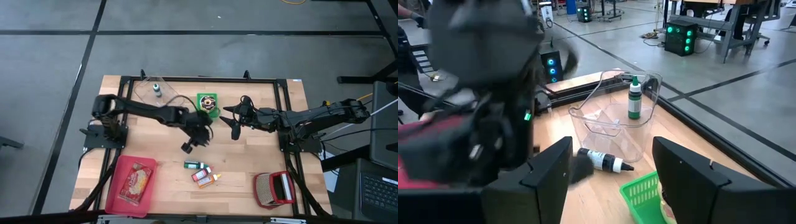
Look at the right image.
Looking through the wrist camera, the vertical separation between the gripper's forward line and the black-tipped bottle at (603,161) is 0.181 metres down.
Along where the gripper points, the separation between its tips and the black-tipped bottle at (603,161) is 0.245 metres.
